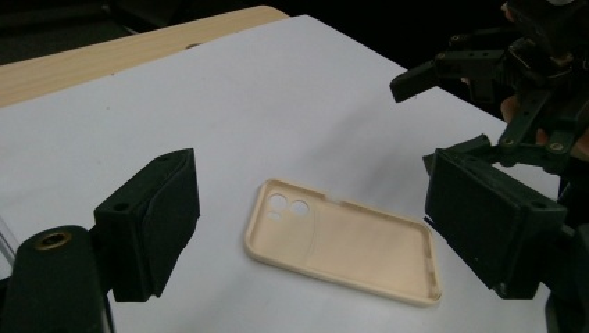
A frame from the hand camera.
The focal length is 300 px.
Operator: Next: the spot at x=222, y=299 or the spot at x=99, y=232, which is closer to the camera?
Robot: The spot at x=99, y=232
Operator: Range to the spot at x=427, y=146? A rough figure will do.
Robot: 395 mm
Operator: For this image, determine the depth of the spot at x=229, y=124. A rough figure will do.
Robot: 334 mm
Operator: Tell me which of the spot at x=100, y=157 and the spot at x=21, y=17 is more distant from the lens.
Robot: The spot at x=21, y=17
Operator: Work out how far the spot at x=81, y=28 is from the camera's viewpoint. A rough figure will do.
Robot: 1439 mm
